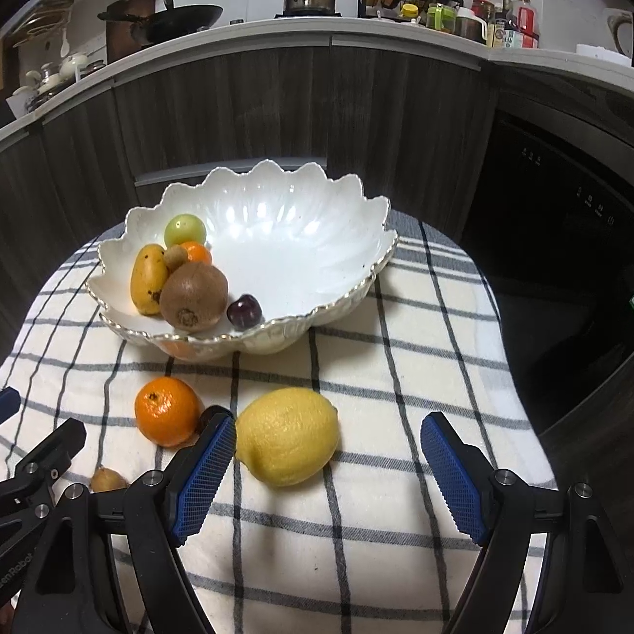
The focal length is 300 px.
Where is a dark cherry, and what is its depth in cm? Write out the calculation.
Position in the image: (243, 313)
Edge pixels: (232, 323), (258, 302)
Apparent size = √((258 − 232)² + (323 − 302)²) = 33 px
True size ≈ 2.6 cm
Distance = focal length × true size / apparent size = 300 × 2.6 / 33 = 23.6 cm
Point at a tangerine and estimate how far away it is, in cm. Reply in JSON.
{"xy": [167, 412], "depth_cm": 16.5}
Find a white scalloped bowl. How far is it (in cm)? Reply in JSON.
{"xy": [300, 241], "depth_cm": 32.4}
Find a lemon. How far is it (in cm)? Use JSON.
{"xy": [289, 430], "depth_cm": 14.6}
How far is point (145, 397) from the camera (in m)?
0.167
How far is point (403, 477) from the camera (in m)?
0.174
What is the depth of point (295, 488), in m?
0.170
